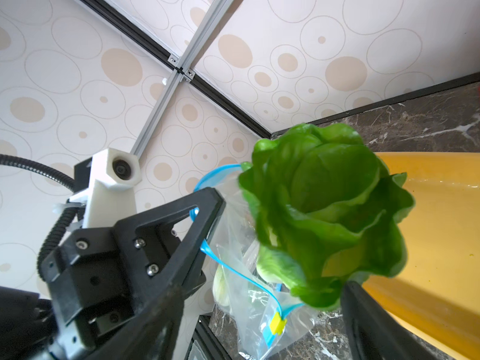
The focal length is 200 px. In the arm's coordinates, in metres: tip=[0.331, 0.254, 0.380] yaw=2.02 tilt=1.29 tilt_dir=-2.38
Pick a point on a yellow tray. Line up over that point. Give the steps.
Yellow tray: pixel (469, 293)
Spot straight below the gripper: (441, 334)
Offset right in the picture ≈ 0.046 m
Offset up in the picture ≈ 0.045 m
Picture right, in the arm's axes = (cos(yaw), sin(yaw)) = (cos(2.02), sin(2.02)) = (-0.434, 0.901)
Picture up, in the arm's axes = (-sin(yaw), cos(yaw)) = (-0.901, -0.434)
Move = offset right × picture right + offset up × picture up = 0.046 × (-0.434, 0.901) + 0.045 × (-0.901, -0.434) = (-0.061, 0.022) m
Goal = tip + move = (0.331, 0.254) + (-0.061, 0.022) = (0.270, 0.276) m
Length of the move = √((-0.061)² + 0.022²) = 0.065 m
Lined up before moving (within 0.02 m)? 0.065 ≥ 0.02, so no
